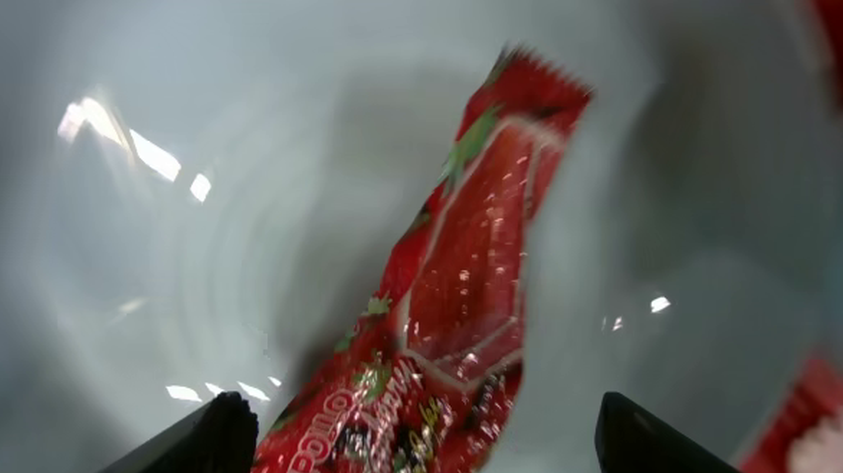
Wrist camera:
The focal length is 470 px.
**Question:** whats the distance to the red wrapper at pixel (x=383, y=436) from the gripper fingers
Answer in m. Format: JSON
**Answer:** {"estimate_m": 0.010}

